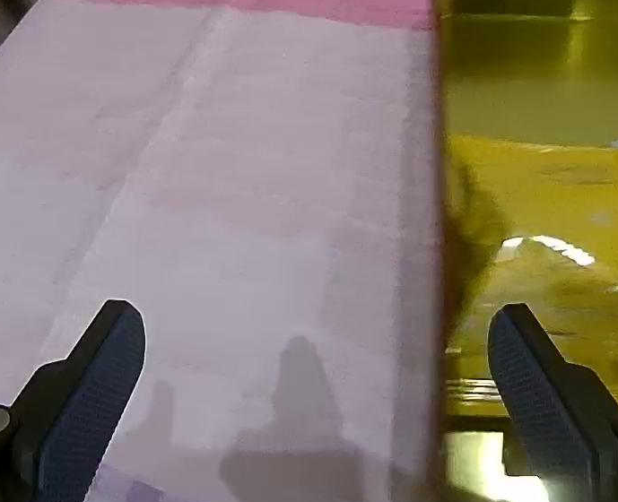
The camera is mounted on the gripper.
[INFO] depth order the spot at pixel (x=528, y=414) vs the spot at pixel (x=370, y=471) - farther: spot at pixel (x=370, y=471)
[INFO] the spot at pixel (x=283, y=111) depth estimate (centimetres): 25.2
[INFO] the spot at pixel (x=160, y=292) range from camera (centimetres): 22.0
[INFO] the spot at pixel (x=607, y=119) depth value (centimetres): 22.4
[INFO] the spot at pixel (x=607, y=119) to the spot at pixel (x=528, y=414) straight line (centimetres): 18.7
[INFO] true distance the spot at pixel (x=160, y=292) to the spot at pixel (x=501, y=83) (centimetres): 18.0
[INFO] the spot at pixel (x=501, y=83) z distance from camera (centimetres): 23.9
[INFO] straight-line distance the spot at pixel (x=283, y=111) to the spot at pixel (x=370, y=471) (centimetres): 16.3
